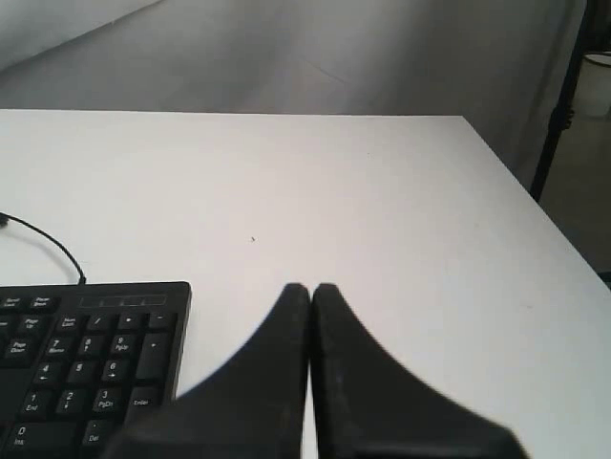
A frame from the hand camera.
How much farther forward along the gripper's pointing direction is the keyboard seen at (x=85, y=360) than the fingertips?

Around 5.4 inches to go.

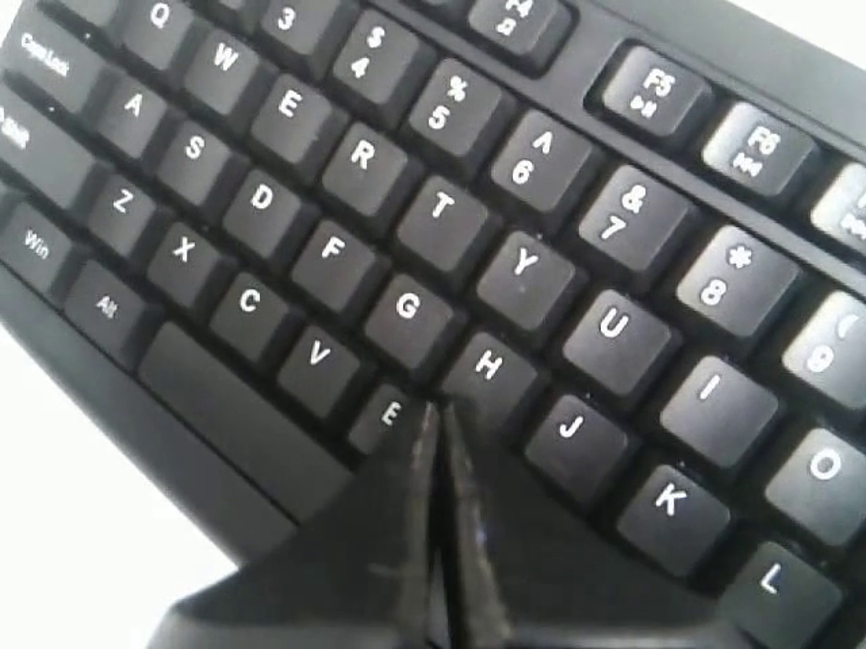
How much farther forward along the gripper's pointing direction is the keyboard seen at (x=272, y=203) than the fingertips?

Around 1.4 inches to go.

